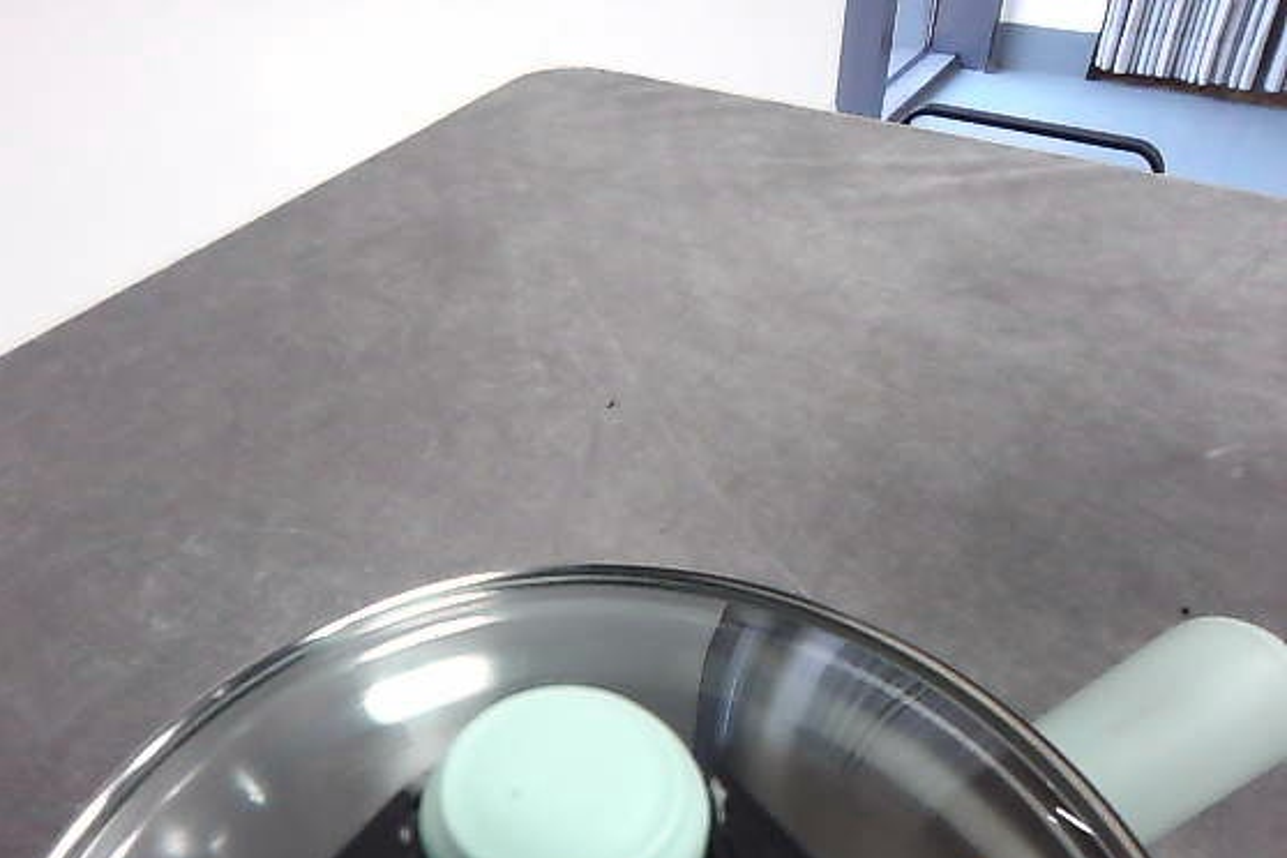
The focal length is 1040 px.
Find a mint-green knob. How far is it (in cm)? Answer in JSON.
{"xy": [566, 796], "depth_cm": 10.8}
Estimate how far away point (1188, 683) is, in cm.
20.3
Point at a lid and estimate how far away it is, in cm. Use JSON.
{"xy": [926, 796], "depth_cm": 15.7}
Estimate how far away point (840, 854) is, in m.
0.15
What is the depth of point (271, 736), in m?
0.16
